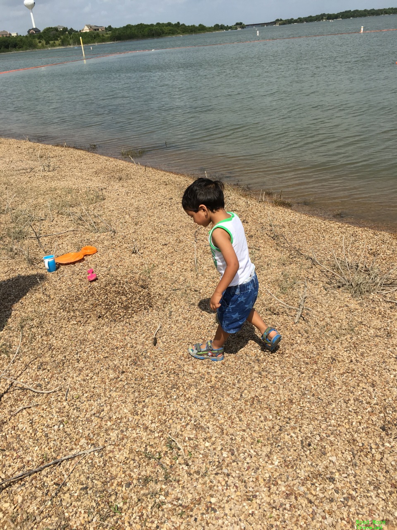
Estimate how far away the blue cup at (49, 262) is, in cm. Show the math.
Edges: (48, 255), (51, 271)
Actual span ≈ 24.1 cm
Span in pixels = √((51 − 48)² + (271 − 255)²) = 16 px
Focal length ≈ 370 px
Distance = focal length × actual span / span in pixels = 370 × 24.1 / 16 = 557.3 cm
